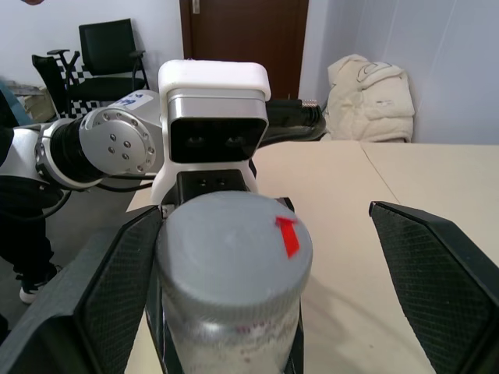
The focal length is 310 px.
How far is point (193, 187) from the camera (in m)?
0.147
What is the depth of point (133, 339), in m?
0.072
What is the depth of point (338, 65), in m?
1.287
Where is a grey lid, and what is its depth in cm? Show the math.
Position in the image: (228, 269)
Edge pixels: (157, 257), (311, 257)
Size in pixels = 311 - 157 = 154 px
Physical size ≈ 4.3 cm
Distance from the camera = focal length · physical size / size in pixels = 310 · 4.3 / 154 = 8.7 cm
